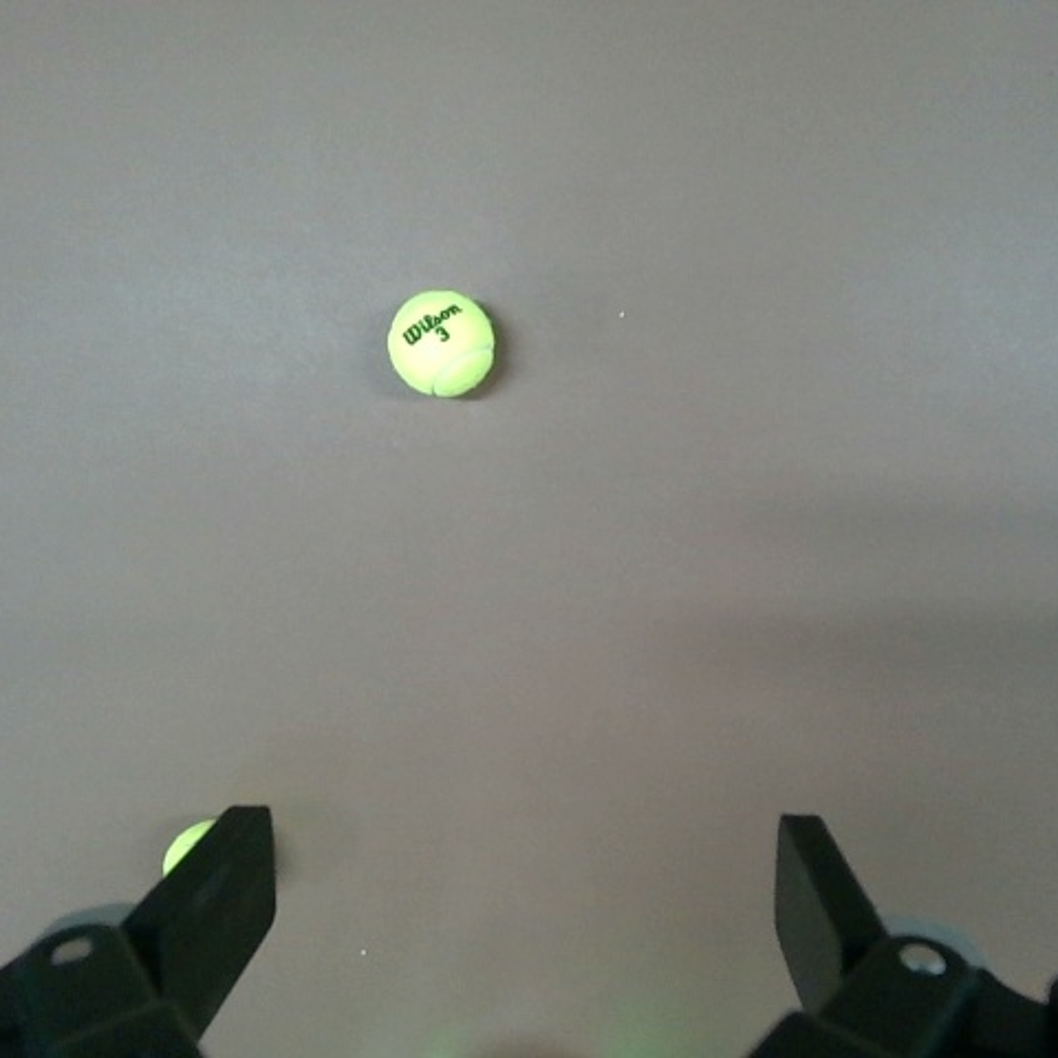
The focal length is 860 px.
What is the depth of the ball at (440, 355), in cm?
54.3
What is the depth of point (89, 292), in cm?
59.3
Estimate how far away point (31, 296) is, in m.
0.593
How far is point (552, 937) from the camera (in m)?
0.664
